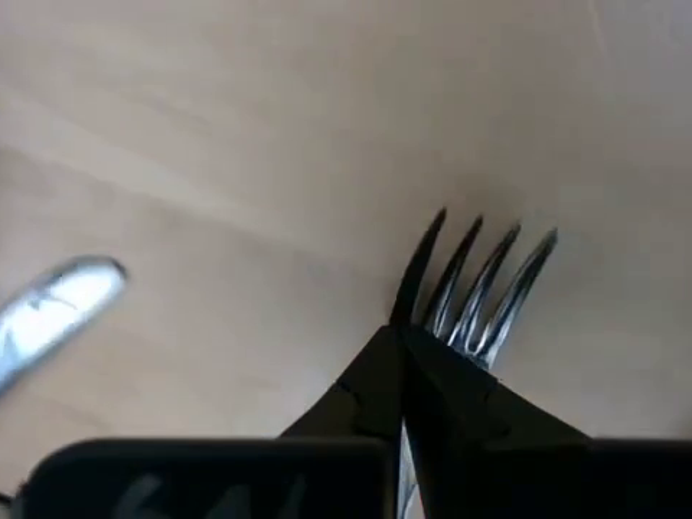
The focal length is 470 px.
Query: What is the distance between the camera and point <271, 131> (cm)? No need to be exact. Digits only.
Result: 8
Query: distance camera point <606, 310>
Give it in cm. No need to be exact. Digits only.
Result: 8
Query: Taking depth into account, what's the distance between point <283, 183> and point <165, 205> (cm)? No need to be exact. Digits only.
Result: 2
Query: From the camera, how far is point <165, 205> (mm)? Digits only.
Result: 85
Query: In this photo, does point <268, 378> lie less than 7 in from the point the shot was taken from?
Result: yes
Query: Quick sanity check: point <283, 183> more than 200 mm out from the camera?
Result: no
